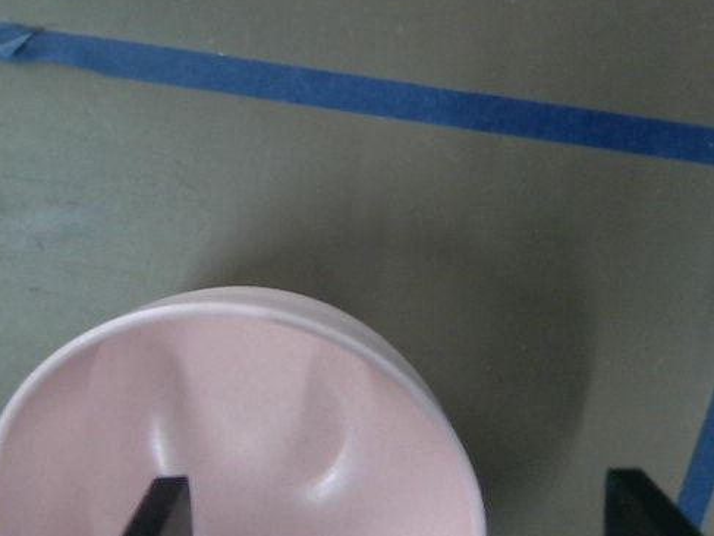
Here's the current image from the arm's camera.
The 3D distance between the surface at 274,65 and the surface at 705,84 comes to 0.11 m.
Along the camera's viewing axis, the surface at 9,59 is 0.19 m out.
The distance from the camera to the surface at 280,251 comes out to 0.20 m.
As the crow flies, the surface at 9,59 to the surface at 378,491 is 0.16 m.
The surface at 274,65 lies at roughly 0.18 m from the camera.
